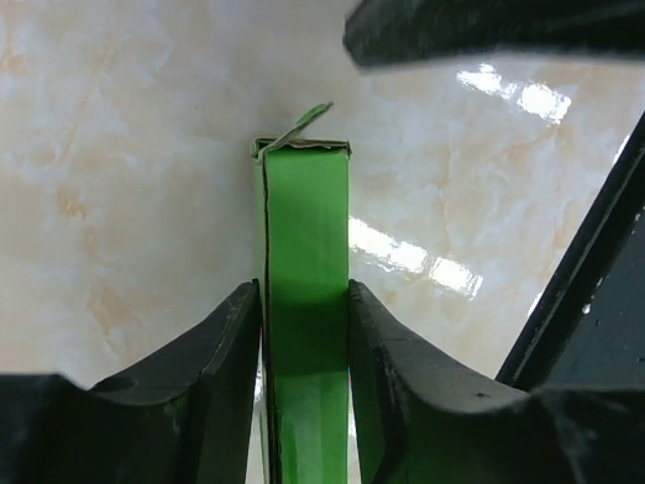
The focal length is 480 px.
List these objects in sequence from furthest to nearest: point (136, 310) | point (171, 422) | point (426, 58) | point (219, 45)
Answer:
point (136, 310)
point (219, 45)
point (426, 58)
point (171, 422)

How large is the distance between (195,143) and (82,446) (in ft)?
0.58

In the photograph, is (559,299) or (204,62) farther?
(559,299)

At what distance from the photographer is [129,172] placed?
199 millimetres

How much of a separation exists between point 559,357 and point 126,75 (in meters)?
0.23

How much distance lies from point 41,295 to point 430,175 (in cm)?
17.9

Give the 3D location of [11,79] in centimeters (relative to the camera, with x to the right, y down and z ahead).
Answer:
(-12.6, -6.6, 18.7)

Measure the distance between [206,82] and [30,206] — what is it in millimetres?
92

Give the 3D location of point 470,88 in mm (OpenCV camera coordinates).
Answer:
(62, -65, 204)

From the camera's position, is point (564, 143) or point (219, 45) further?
point (564, 143)

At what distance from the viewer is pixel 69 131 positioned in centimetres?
19.3

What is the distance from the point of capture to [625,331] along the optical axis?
0.23 metres

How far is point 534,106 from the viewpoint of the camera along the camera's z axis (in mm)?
208

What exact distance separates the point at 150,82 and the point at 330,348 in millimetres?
133

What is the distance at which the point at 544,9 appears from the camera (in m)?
0.08

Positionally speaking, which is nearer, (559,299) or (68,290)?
(68,290)

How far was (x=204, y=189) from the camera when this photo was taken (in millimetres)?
203

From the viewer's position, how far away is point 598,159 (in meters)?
0.21

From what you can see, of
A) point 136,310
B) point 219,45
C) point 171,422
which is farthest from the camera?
point 136,310

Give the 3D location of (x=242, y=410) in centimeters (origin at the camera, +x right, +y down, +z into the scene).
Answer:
(-1.6, 3.4, 9.7)

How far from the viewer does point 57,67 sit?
0.616ft

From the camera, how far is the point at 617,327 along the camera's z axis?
230mm

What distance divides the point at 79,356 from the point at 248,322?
14.6 centimetres
